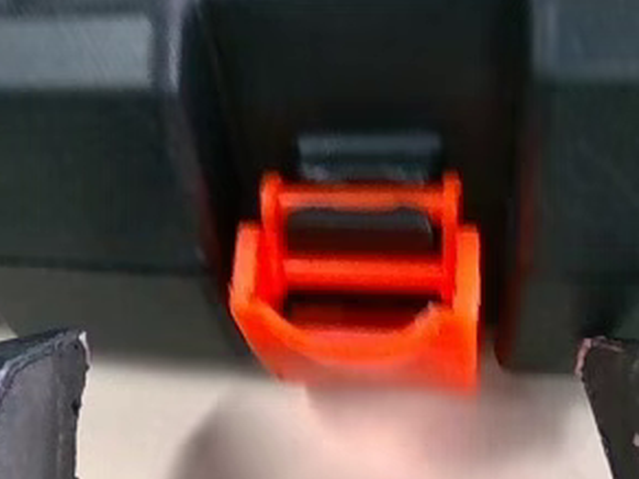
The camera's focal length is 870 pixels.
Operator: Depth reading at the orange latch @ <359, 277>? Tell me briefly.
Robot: Estimated at 104 mm.
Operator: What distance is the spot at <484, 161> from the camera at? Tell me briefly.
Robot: 103 mm or so.
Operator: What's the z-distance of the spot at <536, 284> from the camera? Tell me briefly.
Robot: About 104 mm from the camera.
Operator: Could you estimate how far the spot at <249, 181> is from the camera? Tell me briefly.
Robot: About 112 mm.
